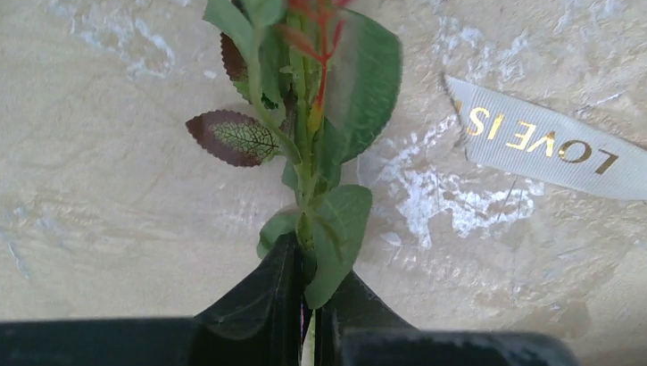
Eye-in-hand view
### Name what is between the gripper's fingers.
Leafy plant stems

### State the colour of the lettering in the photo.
Gold

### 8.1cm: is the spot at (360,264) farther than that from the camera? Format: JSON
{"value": true}

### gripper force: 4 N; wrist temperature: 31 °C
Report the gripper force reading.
4 N

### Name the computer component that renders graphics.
The GPU (graphics card)

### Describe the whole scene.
A black gripper reaches in from the bottom edge around a bunch of leafy green stems with some dark reddish leaves and a red sprig. To the right, a pale strip of ribbon printed with shiny letters lies upside down. The surface behind them is beige with patchy white marks.

